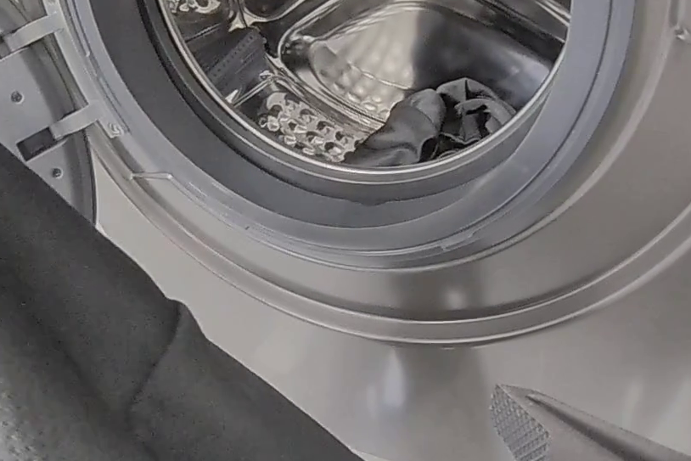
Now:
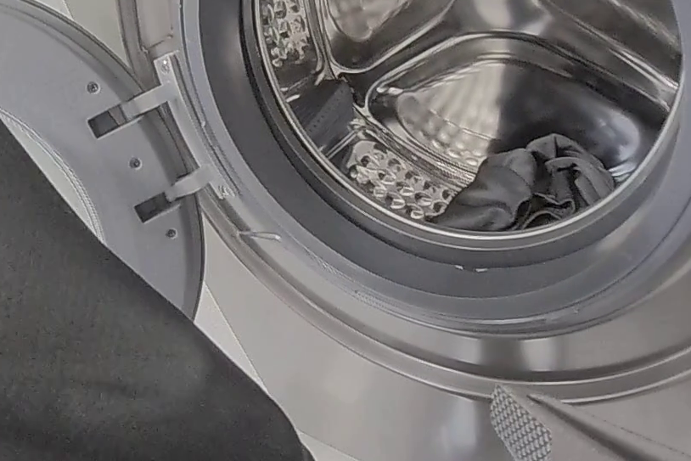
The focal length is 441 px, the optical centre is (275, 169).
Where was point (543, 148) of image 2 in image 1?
[453, 92]
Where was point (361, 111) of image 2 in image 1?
[273, 62]
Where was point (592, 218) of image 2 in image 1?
[493, 143]
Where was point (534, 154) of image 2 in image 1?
[443, 96]
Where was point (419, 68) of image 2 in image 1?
[331, 14]
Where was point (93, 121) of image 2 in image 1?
out of view
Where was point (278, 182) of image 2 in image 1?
[168, 117]
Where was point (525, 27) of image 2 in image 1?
out of view
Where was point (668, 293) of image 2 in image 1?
[574, 212]
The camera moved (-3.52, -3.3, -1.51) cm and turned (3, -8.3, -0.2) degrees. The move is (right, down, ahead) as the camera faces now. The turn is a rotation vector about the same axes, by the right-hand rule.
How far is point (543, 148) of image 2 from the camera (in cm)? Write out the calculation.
Match in image 1: (453, 92)
Lens distortion: too large to triangulate
Depth ~ 40.3 cm
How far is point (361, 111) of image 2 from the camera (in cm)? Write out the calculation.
Match in image 1: (273, 62)
Lens distortion: small
Without the rotation = (273, 62) rotated by (-3, 8.3, 0.2) degrees = (337, 85)
Disparity in y = 85 - 111 = -26 px
Pixels from centre = 85 - 169 = -84 px
Depth = (focal length * move down - pixels from centre * move ahead) / disparity = (441 * (-3.3) - (-84) * (-1.51)) / (-26) = (-1455.3 - 126.84) / (-26) = -1582.14 / (-26) = 60.9 cm
